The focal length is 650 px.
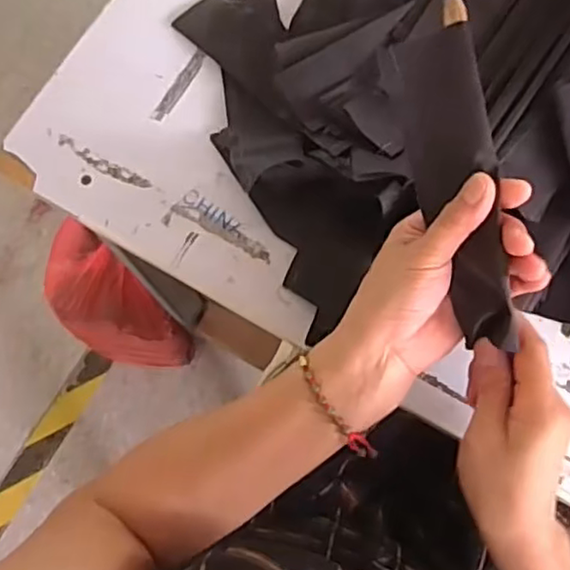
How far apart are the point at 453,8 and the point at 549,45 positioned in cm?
17.3

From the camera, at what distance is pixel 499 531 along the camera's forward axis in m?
0.37

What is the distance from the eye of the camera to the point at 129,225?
1.635ft

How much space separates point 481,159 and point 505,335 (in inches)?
4.03

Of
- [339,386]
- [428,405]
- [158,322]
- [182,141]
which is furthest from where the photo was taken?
[158,322]

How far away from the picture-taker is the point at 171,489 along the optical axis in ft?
1.31

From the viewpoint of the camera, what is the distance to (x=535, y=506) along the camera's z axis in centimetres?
37.0

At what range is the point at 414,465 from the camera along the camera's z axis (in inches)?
23.44

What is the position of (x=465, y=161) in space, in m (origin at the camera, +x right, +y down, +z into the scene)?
(0.102, -0.069, 0.363)

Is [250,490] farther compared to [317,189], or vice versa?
[317,189]

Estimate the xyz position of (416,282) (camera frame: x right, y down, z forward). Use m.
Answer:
(0.077, -0.001, 0.376)

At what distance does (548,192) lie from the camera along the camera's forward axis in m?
0.46

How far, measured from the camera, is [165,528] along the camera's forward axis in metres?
0.40

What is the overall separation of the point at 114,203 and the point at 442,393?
0.929 ft

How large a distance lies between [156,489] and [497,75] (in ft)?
1.22

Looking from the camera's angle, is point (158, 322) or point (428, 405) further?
point (158, 322)

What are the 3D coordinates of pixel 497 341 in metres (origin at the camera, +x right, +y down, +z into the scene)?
(0.127, 0.034, 0.379)

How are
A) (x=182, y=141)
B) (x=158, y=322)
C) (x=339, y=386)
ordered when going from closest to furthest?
(x=339, y=386), (x=182, y=141), (x=158, y=322)

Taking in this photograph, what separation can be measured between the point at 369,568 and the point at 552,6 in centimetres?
44.3

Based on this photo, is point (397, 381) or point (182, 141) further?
point (182, 141)

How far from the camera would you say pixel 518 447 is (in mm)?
363

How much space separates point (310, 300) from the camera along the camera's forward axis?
1.560 feet

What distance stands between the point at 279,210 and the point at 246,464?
0.615ft
